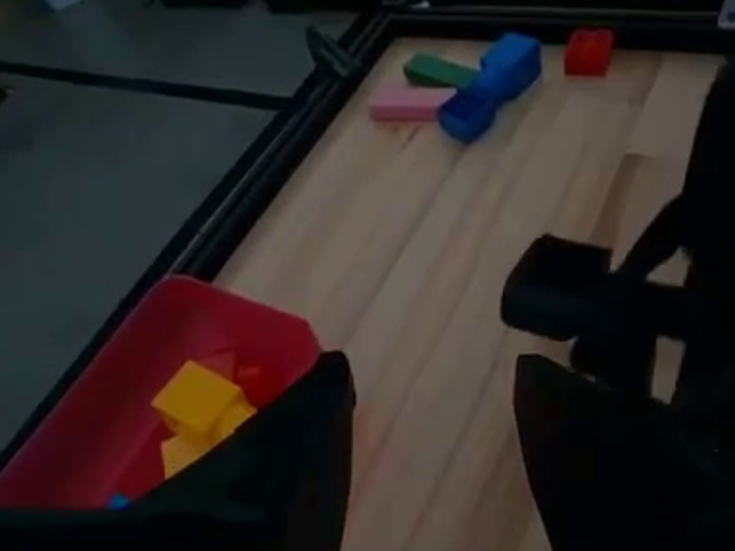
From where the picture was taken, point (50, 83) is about 2.73 meters away.
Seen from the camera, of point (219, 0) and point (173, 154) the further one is point (219, 0).
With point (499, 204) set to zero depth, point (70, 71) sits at 2.32 meters.
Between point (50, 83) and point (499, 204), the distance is 2.84 meters.
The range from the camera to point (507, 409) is 0.34 meters.
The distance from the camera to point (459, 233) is 0.43 meters.
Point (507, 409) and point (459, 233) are 0.14 meters apart.
